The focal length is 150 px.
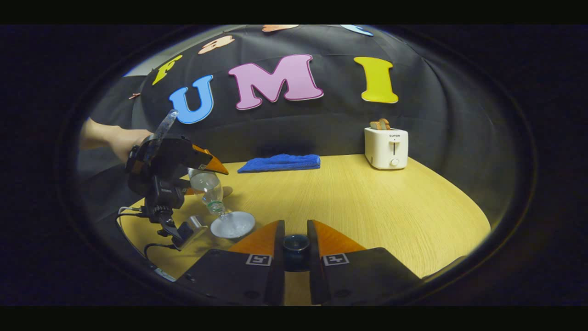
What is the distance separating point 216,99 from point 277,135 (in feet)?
1.29

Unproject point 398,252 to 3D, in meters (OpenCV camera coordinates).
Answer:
(0.166, 0.150, 0.155)

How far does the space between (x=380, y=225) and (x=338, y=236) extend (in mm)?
190

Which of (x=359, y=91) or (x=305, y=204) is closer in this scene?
(x=305, y=204)

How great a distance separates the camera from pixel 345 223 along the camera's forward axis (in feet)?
0.86

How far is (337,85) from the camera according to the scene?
492 millimetres

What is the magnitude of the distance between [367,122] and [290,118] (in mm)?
339

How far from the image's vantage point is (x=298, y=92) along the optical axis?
532 millimetres

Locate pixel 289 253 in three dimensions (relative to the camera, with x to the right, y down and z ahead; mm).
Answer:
(-4, 71, 94)

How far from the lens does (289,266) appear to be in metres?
0.09

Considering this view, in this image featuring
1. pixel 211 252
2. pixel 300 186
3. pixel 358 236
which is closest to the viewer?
pixel 211 252

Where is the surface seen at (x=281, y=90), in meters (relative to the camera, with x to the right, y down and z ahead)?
(-0.055, -0.376, 0.538)

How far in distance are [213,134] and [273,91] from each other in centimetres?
40.8

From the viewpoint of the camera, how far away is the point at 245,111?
0.61 m

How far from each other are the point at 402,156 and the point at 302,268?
514 mm

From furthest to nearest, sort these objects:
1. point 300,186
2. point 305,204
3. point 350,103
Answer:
point 350,103, point 300,186, point 305,204

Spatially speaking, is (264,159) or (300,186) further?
(264,159)

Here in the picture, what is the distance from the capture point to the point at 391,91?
1.468 ft

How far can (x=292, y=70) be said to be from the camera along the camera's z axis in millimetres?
482

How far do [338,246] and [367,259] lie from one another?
0.03 m

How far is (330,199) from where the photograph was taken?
1.180 feet

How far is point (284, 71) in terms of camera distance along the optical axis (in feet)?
1.60

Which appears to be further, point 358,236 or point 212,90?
point 212,90
